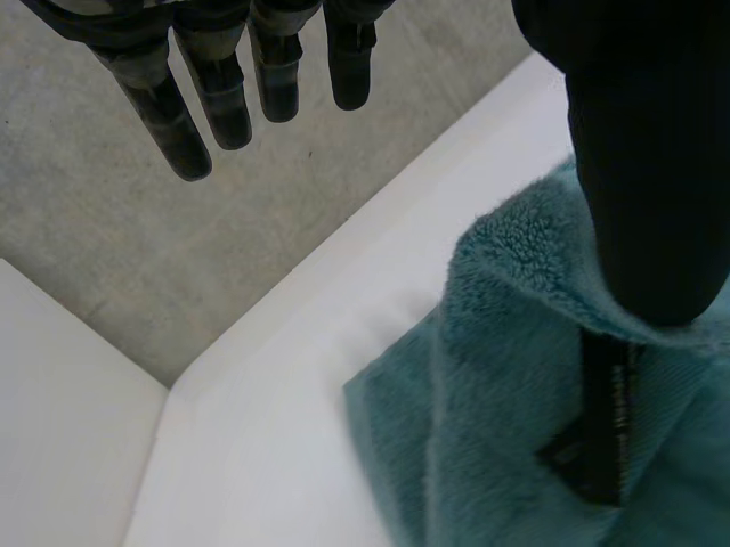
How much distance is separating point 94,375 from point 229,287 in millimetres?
189

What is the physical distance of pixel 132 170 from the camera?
1.776 feet

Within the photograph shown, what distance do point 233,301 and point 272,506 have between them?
15.17 inches

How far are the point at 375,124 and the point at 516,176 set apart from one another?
0.27 m

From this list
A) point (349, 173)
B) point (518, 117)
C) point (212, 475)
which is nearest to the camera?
point (212, 475)

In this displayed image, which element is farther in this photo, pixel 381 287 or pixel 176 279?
pixel 176 279

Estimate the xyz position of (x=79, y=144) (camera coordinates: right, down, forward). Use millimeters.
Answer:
(-336, -156, 520)

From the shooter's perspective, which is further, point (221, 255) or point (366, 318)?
point (221, 255)

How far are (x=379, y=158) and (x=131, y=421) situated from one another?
44.2 cm

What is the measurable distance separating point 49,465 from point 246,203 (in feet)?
1.16

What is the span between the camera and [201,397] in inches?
19.11

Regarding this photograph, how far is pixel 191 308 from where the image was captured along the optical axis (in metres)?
0.60

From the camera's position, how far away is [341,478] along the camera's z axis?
24.1 cm

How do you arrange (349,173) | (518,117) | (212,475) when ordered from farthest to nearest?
(349,173) > (518,117) > (212,475)

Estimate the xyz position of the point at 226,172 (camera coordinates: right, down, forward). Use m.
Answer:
(-0.178, -0.134, 0.570)

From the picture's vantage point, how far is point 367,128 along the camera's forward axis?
605mm

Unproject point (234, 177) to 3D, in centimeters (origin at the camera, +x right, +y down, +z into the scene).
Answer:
(-16.9, -12.9, 57.4)

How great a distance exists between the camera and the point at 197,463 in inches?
14.62

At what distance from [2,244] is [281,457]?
1.520 ft

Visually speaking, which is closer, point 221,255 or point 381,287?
point 381,287

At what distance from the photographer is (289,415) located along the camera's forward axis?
12.98 inches

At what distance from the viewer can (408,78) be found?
0.60 metres

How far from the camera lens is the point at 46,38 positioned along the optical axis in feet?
1.60
